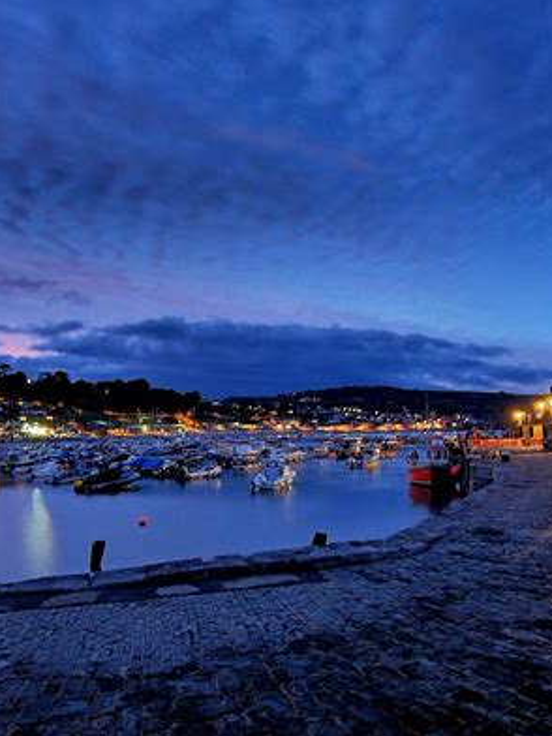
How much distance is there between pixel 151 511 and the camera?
120 feet

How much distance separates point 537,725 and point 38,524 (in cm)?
3358

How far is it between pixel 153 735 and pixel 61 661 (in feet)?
6.19

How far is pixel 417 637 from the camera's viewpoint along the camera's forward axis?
569 cm

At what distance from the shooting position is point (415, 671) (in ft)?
15.9

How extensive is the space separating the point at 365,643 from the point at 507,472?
80.8 ft

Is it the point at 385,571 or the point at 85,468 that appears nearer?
the point at 385,571

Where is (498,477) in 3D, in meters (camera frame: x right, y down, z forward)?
(10.07, 5.26, 25.53)

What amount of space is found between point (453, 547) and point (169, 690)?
723cm

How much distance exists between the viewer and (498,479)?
24560 millimetres

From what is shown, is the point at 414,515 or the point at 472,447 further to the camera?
the point at 472,447

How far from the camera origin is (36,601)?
7.23m

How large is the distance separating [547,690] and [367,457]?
75.2 meters

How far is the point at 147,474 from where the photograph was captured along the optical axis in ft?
187

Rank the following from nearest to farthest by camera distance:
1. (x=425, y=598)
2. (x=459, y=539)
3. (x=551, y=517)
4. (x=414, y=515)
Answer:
(x=425, y=598)
(x=459, y=539)
(x=551, y=517)
(x=414, y=515)

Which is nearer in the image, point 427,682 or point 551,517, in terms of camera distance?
point 427,682

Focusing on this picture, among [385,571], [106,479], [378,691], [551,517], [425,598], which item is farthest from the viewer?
[106,479]

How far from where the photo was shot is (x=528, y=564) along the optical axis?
29.3ft

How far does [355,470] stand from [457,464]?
2405 centimetres

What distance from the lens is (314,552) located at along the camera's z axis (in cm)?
935

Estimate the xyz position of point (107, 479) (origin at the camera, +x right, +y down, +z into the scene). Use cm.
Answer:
(-1555, 1062, 4803)

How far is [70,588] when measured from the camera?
7.83 metres

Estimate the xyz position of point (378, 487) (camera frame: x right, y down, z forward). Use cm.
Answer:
(925, 1140, 5025)
